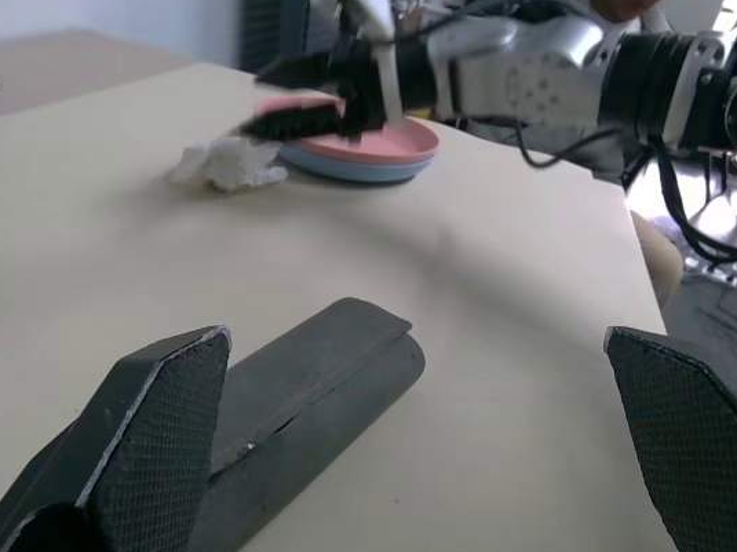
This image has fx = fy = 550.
Can you tell how far the spot at pixel x=226, y=255 is from the camera? Round it. Tell me briefly.
=> I'd say 0.38 meters.
What's the distance from my viewpoint to the light blue plate seen at x=340, y=168? Round it. Tell me briefly.
=> It's roughly 0.52 meters from the lens.
Which is closer to where the photo was taken from, the spot at pixel x=165, y=485 or the spot at pixel x=113, y=205? Tell me briefly.
=> The spot at pixel x=165, y=485 is nearer the lens.
When you look at this picture and think about how far things are from the camera, which would you say is nearer, the spot at pixel x=632, y=383 or the spot at pixel x=590, y=80? Tell me briefly.
=> the spot at pixel x=632, y=383
